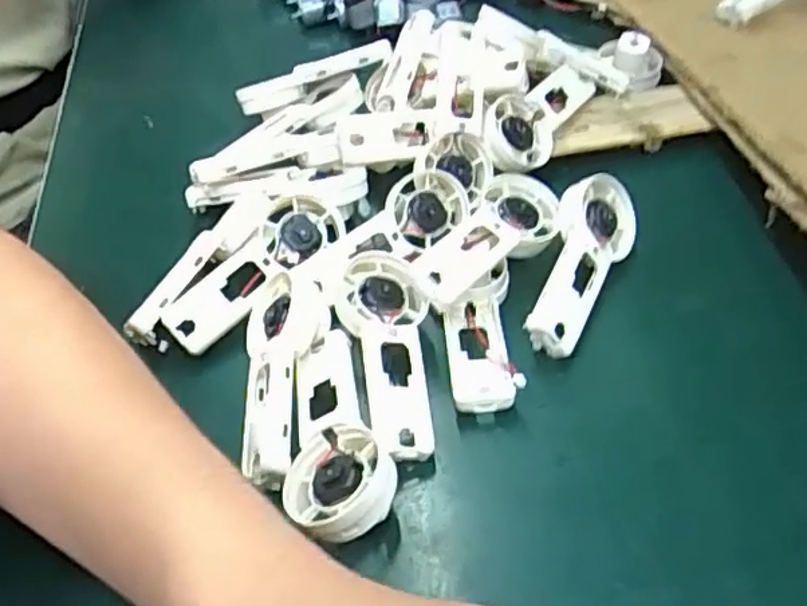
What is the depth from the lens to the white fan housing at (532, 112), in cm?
40.8
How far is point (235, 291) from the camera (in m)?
0.331
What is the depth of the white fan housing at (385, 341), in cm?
30.8
